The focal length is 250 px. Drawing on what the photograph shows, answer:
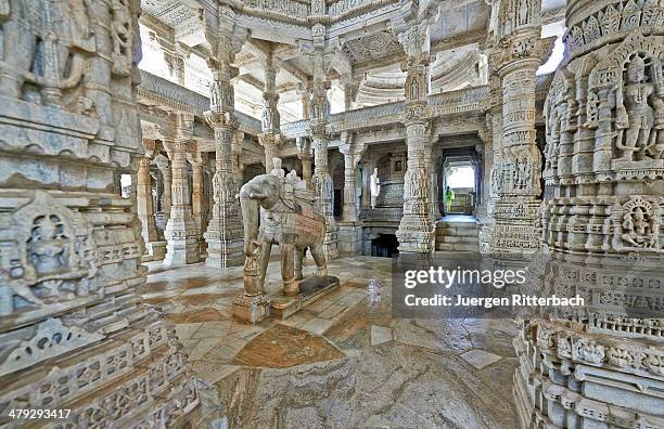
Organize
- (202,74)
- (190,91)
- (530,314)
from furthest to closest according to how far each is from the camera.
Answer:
1. (202,74)
2. (190,91)
3. (530,314)

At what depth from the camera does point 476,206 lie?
12523mm

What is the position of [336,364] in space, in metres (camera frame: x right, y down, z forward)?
(0.05, 1.65, 2.69)

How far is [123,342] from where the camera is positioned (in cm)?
145

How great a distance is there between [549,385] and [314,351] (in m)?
2.17

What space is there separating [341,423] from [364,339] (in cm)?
129

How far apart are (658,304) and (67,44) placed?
13.2 feet

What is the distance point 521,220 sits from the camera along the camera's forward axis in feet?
14.2

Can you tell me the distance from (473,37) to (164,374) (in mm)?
13478

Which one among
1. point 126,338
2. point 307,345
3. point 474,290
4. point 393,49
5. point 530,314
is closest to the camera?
point 126,338

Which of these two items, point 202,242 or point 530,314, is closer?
point 530,314

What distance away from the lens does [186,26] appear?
966cm

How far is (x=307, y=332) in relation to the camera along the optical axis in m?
3.41

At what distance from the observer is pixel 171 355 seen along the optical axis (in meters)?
1.65

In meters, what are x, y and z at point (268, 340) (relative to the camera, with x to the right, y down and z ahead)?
(-0.82, 1.64, 3.18)

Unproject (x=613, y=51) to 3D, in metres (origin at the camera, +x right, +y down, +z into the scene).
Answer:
(2.05, -1.19, 1.79)

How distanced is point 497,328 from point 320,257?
316cm

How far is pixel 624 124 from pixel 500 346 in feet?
8.64

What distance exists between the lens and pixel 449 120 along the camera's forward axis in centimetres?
954

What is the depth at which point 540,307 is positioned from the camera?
2084 mm

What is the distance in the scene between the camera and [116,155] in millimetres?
1632

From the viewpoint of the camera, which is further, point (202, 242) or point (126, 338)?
point (202, 242)

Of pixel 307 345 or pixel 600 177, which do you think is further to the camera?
pixel 307 345
